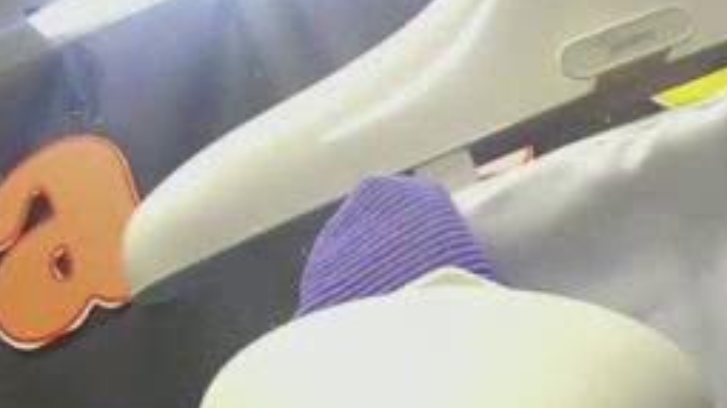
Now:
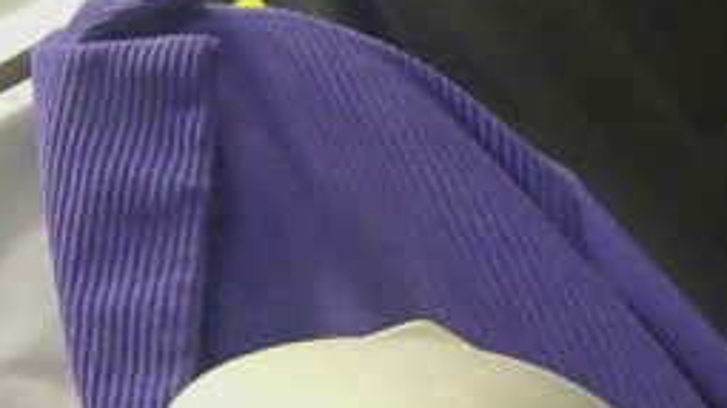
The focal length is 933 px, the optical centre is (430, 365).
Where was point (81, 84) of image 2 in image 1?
out of view
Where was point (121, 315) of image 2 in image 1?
out of view
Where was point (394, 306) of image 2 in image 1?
out of view
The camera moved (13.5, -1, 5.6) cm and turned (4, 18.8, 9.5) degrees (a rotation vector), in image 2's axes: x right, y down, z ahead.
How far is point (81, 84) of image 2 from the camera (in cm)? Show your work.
In image 1: out of view, so can't triangulate
Depth ≈ 22.7 cm
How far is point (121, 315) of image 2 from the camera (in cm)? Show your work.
In image 1: out of view, so can't triangulate
Depth ≈ 21.6 cm
